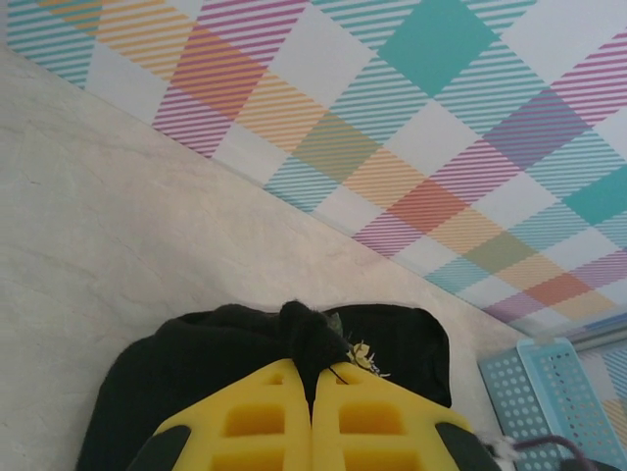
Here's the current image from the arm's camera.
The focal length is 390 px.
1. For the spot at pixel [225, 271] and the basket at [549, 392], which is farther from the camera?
The basket at [549, 392].
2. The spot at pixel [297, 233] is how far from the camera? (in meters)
0.574 m.
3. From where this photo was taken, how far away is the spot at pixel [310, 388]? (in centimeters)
7.6 cm.
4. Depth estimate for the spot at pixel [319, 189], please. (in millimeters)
575 mm.
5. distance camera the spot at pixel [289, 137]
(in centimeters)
50.8 cm.
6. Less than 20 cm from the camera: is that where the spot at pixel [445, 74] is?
No.
